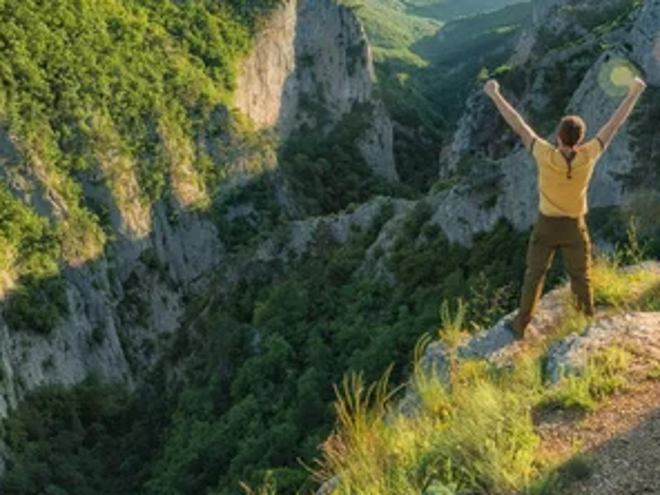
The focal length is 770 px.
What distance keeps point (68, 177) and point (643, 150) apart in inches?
1934

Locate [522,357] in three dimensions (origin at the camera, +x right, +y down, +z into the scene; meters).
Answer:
(2.34, 1.33, 9.21)

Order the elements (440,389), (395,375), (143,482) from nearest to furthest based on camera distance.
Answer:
(440,389), (395,375), (143,482)

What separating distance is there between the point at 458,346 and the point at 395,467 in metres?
3.33

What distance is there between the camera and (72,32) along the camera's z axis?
7345 centimetres

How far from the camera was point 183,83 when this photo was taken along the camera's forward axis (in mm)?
80110

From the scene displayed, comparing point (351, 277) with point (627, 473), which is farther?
point (351, 277)

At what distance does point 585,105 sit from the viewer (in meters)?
39.5

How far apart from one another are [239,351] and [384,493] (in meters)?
43.1

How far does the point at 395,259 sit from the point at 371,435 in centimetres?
3543

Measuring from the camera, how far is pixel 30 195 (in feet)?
205

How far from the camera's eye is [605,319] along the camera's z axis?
31.4ft

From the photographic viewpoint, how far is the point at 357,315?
41337 mm

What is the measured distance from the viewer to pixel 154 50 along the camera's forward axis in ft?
265

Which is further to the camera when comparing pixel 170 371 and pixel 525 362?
pixel 170 371

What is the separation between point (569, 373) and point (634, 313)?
2226mm

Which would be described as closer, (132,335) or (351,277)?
(351,277)

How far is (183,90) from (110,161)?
13.4 metres

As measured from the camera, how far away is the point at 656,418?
23.6 feet

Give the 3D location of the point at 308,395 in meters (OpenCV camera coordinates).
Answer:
(-0.93, 7.12, 38.15)

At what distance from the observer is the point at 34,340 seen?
57316 mm

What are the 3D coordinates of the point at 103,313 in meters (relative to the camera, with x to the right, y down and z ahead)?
(-18.23, 5.20, 65.29)

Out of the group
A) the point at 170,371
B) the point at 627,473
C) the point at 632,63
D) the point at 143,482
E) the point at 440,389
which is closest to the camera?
the point at 627,473
